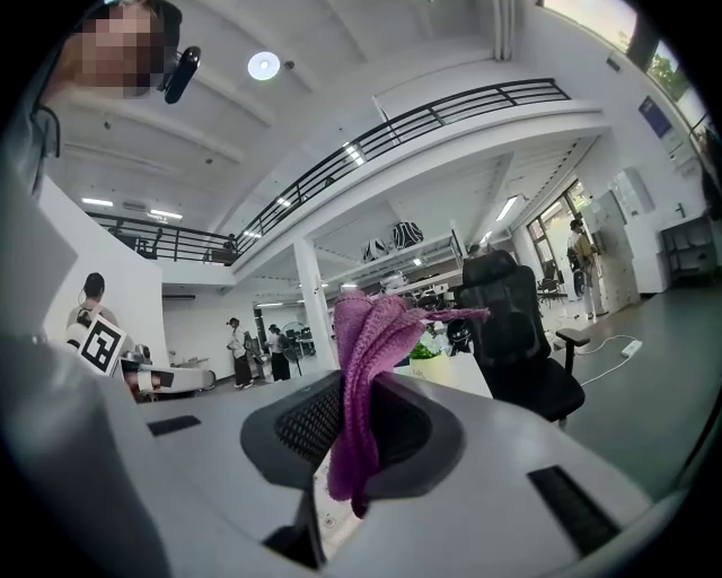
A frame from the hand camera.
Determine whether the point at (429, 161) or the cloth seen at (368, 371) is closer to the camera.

the cloth seen at (368, 371)

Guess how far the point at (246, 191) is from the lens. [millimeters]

4046 millimeters

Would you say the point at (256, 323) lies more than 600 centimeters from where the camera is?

no

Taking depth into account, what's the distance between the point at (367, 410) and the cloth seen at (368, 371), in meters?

0.02 meters

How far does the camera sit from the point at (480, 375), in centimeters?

37 centimeters

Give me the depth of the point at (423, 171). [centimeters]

167 centimeters

